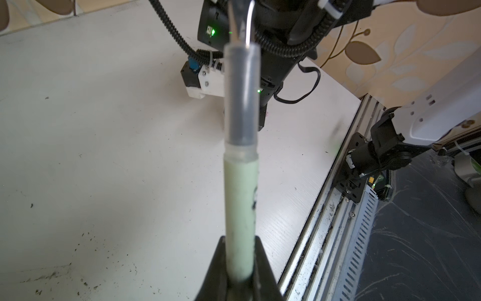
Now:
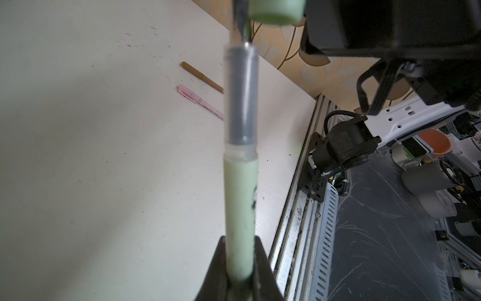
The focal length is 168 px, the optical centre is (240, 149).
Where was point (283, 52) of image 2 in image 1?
[328, 50]
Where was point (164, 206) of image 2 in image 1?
[208, 180]
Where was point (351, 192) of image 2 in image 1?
[393, 198]
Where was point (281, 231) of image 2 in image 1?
[311, 222]
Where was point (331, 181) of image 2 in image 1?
[370, 184]
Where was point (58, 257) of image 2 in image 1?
[135, 204]
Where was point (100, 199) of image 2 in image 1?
[163, 167]
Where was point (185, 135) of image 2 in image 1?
hidden
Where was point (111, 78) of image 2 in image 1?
[174, 74]
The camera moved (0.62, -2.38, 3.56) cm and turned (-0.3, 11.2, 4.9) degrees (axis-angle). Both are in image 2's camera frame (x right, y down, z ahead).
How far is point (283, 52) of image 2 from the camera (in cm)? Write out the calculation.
Same point in image 1: (328, 50)
Lens distortion: small, but non-square pixels can throw off triangulation
Estimated depth ≈ 61.6 cm
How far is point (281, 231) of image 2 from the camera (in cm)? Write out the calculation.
Same point in image 1: (311, 222)
Lens distortion: small, but non-square pixels can throw off triangulation
Estimated depth ≈ 33.6 cm
